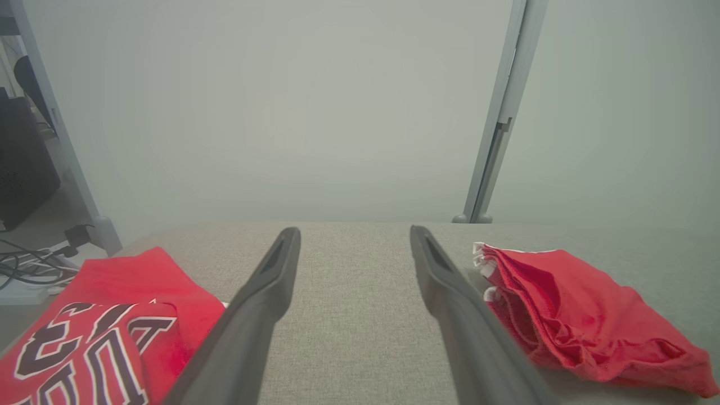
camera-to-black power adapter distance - 932 mm
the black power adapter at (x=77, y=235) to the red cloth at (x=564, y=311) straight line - 1355 mm
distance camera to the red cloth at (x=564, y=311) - 213 mm
